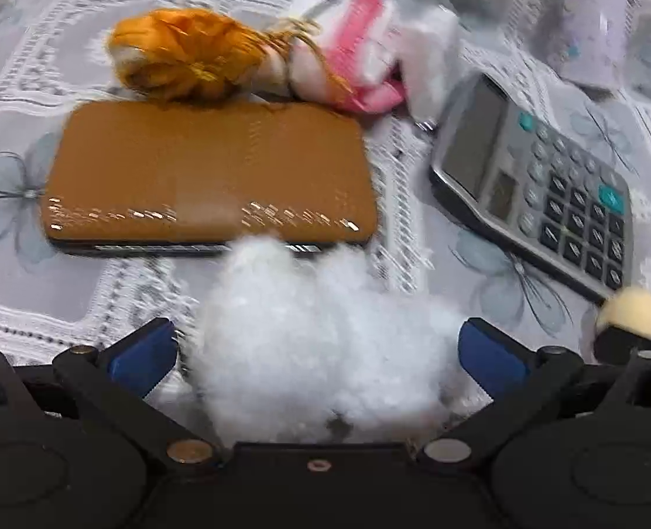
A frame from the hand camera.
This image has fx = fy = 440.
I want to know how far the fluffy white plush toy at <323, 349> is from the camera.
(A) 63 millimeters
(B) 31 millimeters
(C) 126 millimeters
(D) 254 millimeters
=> (C) 126 millimeters
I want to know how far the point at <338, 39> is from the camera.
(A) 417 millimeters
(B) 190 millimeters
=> (B) 190 millimeters
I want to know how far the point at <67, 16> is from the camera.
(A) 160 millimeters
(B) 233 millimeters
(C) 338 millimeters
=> (B) 233 millimeters
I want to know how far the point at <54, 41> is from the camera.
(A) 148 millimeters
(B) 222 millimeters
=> (B) 222 millimeters
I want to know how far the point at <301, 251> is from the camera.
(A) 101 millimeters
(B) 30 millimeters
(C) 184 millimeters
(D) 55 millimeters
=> (C) 184 millimeters
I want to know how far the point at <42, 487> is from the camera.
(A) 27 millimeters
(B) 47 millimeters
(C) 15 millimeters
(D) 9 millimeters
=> (B) 47 millimeters
